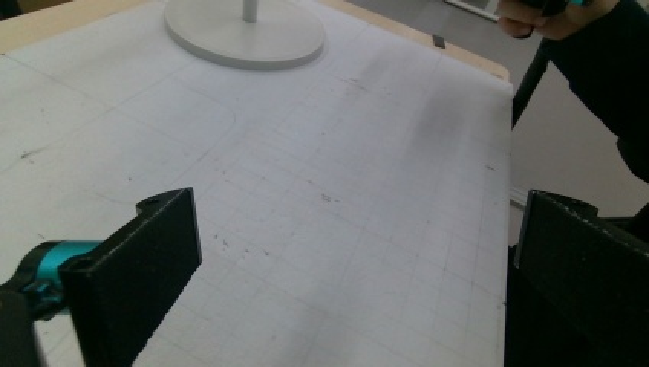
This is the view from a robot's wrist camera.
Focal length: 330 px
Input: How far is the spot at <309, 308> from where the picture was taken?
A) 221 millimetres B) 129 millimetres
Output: A
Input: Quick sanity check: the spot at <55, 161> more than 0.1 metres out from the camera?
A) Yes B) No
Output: A
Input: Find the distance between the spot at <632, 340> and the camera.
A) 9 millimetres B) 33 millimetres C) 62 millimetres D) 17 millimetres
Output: C
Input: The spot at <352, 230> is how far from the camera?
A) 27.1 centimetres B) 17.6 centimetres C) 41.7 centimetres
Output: A
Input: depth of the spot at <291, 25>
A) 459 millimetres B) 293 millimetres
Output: A
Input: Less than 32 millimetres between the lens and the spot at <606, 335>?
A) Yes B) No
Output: B
